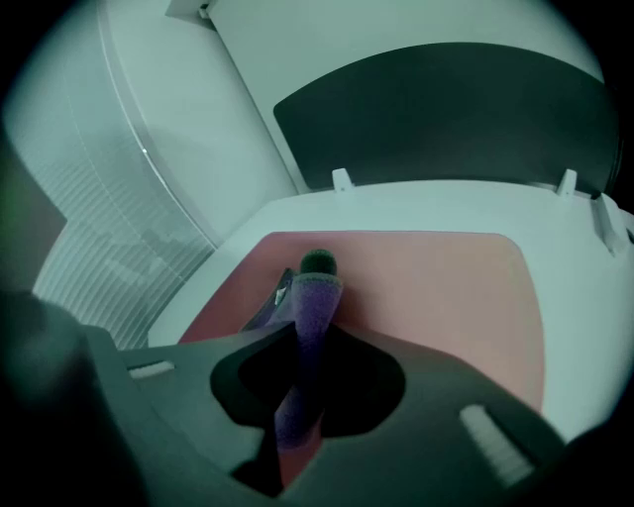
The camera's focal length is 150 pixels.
Between the point at (197, 168) and the point at (303, 239), the one closer to the camera is the point at (303, 239).
Comparing how far the point at (388, 182) and the point at (314, 188) are from the camera, the nearer is the point at (388, 182).
The distance from the camera to the point at (342, 187) is 35.0 cm.
The estimated depth of the point at (342, 203) from the camera is 31.6 cm.
From where the picture was taken, the point at (272, 271) is about 23.4 cm away.
As the crow flies, the point at (388, 182) to the point at (314, 188) is 19.4 cm.
